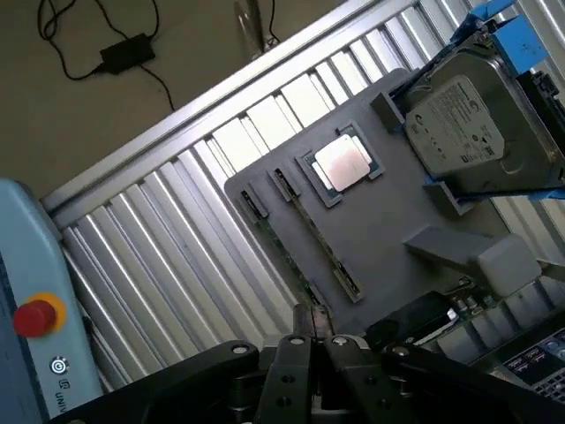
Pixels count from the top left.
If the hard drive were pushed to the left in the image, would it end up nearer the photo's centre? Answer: yes
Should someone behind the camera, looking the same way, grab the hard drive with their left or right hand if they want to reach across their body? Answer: left
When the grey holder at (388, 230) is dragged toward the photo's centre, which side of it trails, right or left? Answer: right
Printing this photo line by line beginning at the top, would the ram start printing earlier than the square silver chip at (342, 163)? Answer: no
